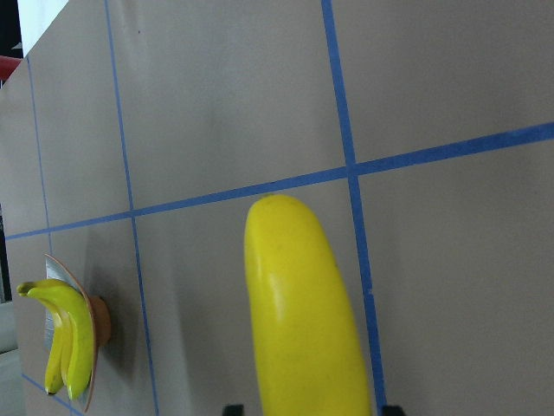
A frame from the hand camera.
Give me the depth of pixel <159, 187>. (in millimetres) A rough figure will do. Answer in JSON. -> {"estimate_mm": 557}
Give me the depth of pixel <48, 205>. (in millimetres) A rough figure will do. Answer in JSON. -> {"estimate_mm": 881}
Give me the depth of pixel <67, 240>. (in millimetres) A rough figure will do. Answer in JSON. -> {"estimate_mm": 818}
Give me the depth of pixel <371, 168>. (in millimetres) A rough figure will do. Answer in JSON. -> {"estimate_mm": 328}
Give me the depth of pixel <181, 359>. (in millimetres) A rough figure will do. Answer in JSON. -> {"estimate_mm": 553}
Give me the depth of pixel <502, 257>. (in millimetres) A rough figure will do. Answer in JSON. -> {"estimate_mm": 267}
